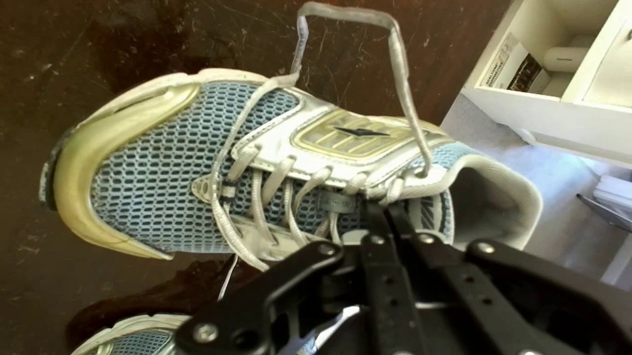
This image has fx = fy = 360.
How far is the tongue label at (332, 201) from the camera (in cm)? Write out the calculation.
Physical size ≈ 1.8 cm
Opposite edges: (318, 199), (356, 205)
Apparent size = √((356 − 318)² + (205 − 199)²) = 38 px
Depth = focal length × physical size / apparent size = 360 × 1.8 / 38 = 17.1 cm
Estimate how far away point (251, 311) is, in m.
0.091
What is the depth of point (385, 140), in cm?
18.6
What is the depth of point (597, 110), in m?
1.045
